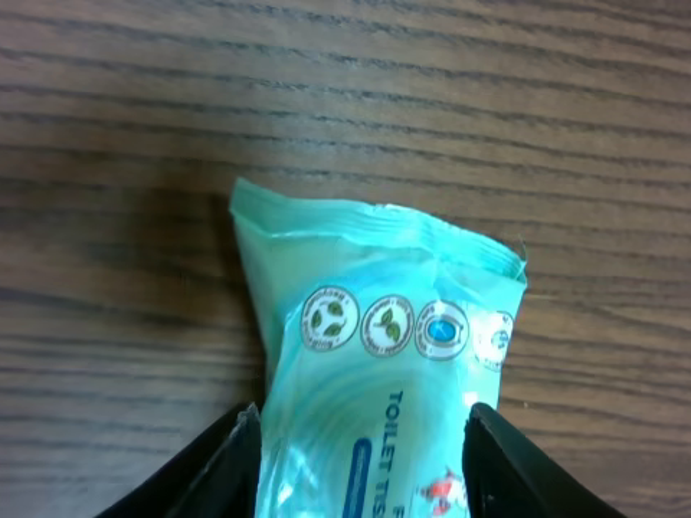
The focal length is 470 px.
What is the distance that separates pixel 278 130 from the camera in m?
0.118

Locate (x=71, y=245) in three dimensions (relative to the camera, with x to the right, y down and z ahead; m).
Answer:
(-0.064, -0.003, 0.110)

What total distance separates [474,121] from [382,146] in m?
0.029

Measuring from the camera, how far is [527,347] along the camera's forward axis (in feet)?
0.488

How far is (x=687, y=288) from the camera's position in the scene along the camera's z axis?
164mm

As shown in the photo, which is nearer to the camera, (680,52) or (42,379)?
(42,379)

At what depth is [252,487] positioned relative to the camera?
91 mm

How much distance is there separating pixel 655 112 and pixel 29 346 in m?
0.192

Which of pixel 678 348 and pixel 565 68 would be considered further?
pixel 678 348

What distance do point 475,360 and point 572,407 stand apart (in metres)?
0.068

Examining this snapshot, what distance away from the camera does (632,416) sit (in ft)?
0.545

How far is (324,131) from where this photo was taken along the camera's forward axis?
0.396 feet

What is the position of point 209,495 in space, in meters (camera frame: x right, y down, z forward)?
(-0.020, 0.034, 0.068)

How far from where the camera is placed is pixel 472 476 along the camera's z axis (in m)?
0.086

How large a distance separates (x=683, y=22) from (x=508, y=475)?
15.8 centimetres

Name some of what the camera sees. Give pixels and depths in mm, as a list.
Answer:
- teal toilet-tissue pack [386,376]: 107 mm

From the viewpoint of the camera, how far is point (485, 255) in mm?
132

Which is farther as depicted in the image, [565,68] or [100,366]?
[565,68]
